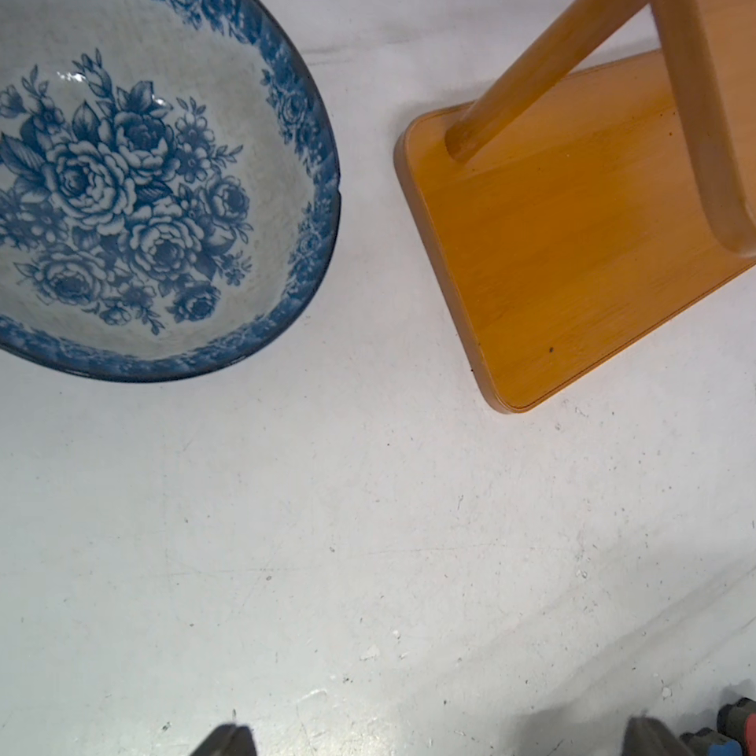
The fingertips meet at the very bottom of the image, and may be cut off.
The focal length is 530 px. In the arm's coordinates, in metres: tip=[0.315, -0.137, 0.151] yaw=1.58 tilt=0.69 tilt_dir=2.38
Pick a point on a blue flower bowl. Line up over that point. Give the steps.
Blue flower bowl: pixel (75, 171)
Going straight down, the gripper lands at: (255, 580)
Gap right in the picture ≈ -0.061 m
Gap up in the picture ≈ 0.136 m
Picture right, in the arm's axes = (cos(yaw), sin(yaw)) = (cos(1.58), sin(1.58)) = (-0.009, 1.000)
Picture up, in the arm's axes = (-sin(yaw), cos(yaw)) = (-1.000, -0.009)
Move = gap right · picture right + gap up · picture up = -0.061 · (-0.009, 1.000) + 0.136 · (-1.000, -0.009) = (-0.135, -0.062) m
Goal = tip + move = (0.315, -0.137) + (-0.135, -0.062) = (0.180, -0.199) m
Distance to move = √((-0.135)² + (-0.062)²) = 0.149 m
Lined up before moving (within 0.02 m)? 0.149 ≥ 0.02, so no
